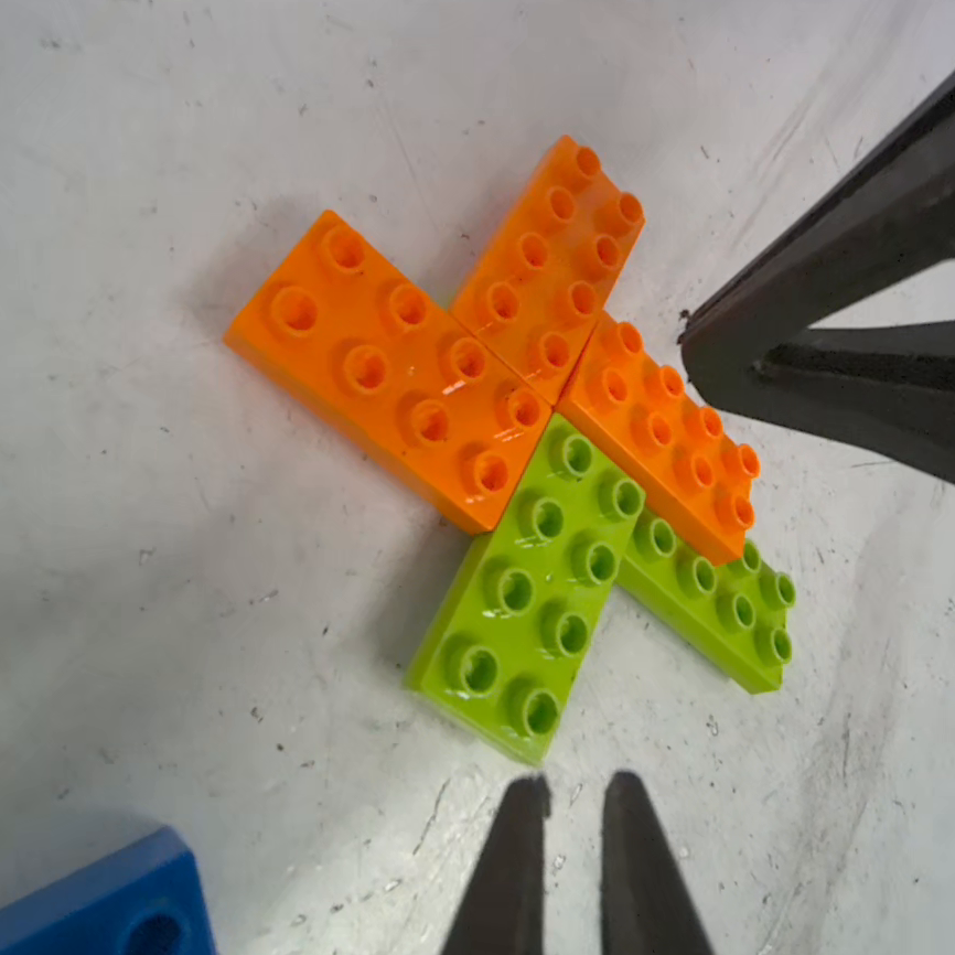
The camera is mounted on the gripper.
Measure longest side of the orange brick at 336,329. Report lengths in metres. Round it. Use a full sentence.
Based on the photo, the length of the orange brick at 336,329 is estimated at 0.06 meters.

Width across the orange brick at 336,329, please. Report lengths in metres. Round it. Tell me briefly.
The width of the orange brick at 336,329 is 0.03 meters.

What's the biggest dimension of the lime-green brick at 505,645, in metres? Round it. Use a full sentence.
At full length, the lime-green brick at 505,645 measures close to 0.06 meters.

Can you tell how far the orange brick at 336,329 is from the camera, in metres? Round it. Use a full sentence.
In this image, the depth of the orange brick at 336,329 is roughly 0.14 meters.

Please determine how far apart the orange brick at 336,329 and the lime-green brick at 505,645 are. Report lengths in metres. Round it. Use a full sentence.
The distance separating the orange brick at 336,329 and the lime-green brick at 505,645 is roughly 0.07 meters.

